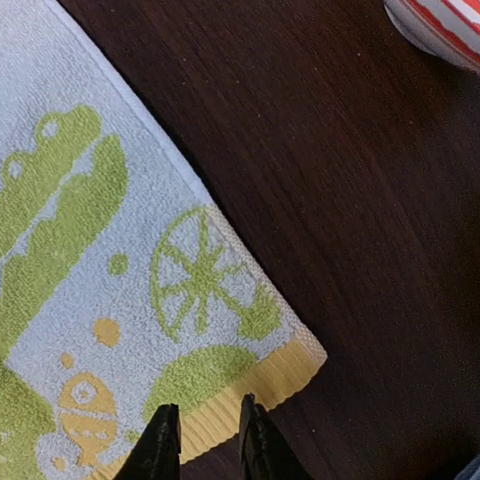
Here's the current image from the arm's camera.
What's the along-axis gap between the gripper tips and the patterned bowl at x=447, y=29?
2.7 cm
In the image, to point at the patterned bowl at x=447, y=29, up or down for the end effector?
up
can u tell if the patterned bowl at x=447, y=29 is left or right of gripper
right
